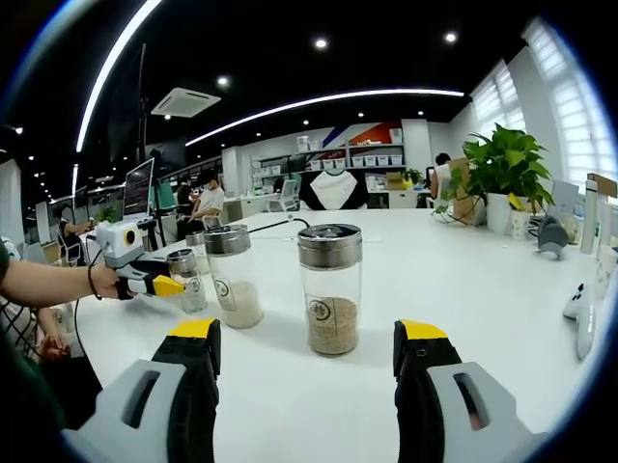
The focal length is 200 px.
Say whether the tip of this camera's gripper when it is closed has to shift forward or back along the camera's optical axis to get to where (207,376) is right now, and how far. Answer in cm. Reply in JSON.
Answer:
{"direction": "back", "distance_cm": 6.5}

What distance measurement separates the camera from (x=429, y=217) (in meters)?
0.759

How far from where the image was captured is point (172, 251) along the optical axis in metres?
0.592

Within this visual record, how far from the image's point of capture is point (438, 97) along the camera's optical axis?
10.024ft

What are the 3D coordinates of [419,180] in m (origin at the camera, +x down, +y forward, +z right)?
(-0.746, 2.603, 1.660)

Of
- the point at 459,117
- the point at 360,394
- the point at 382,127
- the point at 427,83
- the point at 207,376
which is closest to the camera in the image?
the point at 207,376

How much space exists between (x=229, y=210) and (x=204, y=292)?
12.251ft

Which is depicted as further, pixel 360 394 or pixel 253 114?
pixel 253 114

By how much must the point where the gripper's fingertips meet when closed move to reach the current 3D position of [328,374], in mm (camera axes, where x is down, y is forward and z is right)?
(73, 22, 9)

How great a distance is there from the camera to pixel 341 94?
9.947 feet

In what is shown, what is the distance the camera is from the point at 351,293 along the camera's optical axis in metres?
0.159

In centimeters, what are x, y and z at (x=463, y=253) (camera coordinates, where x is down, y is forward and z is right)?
(4.9, 35.9, 35.6)

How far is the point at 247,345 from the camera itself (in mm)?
193

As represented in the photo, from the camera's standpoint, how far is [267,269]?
0.410 metres

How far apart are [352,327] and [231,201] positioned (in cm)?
382.8

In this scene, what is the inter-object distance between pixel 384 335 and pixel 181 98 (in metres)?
3.418

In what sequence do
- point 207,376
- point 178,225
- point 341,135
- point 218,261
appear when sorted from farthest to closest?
point 341,135, point 178,225, point 218,261, point 207,376

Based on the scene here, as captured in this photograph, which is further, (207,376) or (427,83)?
(427,83)

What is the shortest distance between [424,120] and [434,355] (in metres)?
5.532

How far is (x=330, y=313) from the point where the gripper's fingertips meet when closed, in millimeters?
35

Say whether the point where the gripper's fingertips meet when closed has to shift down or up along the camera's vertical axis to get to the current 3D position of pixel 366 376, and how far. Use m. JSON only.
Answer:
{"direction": "down", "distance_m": 0.072}

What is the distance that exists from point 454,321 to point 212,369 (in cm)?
24.9

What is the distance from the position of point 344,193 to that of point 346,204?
0.084 meters

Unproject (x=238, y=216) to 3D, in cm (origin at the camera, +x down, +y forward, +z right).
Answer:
(-28.4, 369.8, -126.8)

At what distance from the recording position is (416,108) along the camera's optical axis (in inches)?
149.43

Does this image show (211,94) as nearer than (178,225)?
No

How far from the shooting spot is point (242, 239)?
0.213 meters
